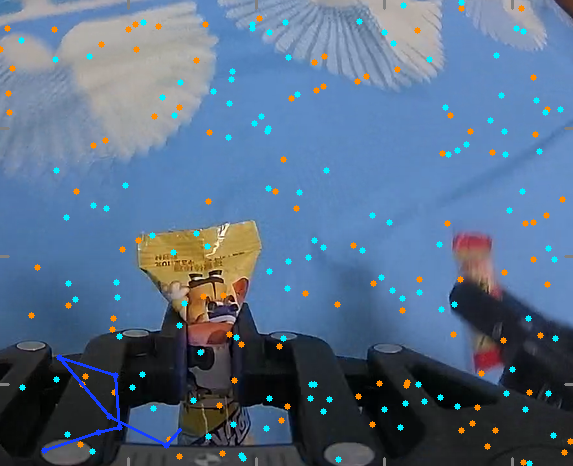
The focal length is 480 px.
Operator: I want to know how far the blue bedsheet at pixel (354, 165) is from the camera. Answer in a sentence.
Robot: The estimated depth of the blue bedsheet at pixel (354, 165) from the camera is 13.9 inches.
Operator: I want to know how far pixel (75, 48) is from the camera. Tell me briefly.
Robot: The distance from the camera to pixel (75, 48) is 12.8 inches.
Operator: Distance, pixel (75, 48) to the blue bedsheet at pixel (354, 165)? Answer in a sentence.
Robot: The real-world distance between pixel (75, 48) and the blue bedsheet at pixel (354, 165) is approximately 9.1 inches.
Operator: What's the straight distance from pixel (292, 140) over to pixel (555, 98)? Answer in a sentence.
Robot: Measured point to point, pixel (292, 140) and pixel (555, 98) are 15.4 inches apart.
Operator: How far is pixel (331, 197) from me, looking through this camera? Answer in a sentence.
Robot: The estimated depth of pixel (331, 197) from the camera is 13.1 inches.
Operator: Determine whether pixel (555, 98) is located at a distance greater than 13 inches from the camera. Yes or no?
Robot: Yes.
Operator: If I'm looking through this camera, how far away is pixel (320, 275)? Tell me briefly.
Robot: By my estimate, pixel (320, 275) is 11.9 inches from the camera.
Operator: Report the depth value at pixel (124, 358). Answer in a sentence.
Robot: In this image, the depth of pixel (124, 358) is roughly 3.6 inches.
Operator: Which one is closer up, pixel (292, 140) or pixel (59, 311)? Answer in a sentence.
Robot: Looking at pixel (292, 140) and pixel (59, 311), what sits nearer the lens is pixel (59, 311).
